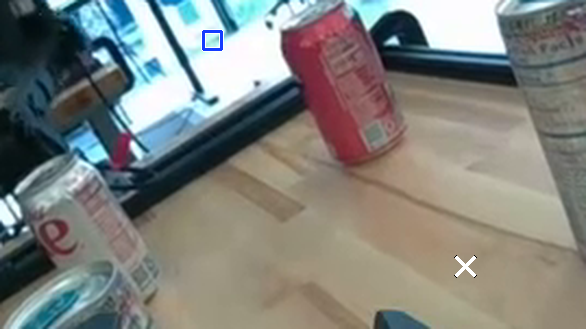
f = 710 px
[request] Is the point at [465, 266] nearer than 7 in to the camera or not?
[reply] no
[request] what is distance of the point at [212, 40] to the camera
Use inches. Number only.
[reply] 145
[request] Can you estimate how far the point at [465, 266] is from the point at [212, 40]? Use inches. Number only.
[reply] 133
